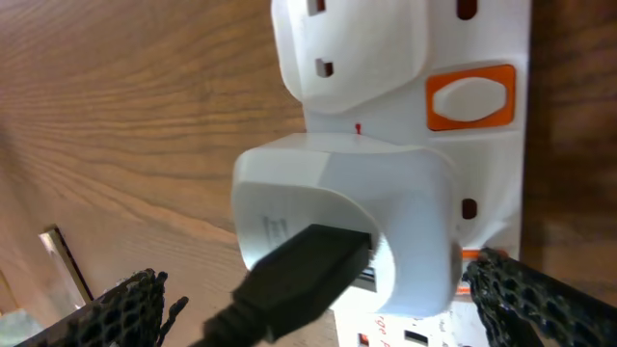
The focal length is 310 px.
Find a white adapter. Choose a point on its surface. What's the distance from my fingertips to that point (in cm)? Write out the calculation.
Where the fingertips would meet: pixel (305, 287), depth ≈ 9.5 cm
White adapter: pixel (403, 68), depth ≈ 8.7 cm
Forward = object depth - fingertip depth = 8.7 - 9.5 = -0.8 cm
Right of the fingertips ≈ 2.7 cm
Down from the fingertips ≈ -6.4 cm
Distance = √(forward² + right² + down²) = √((-0.8)² + 2.7² + (-6.4)²) = 7.0 cm
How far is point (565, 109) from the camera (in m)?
0.092
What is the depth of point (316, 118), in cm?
10.9
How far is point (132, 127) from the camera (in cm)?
23.1
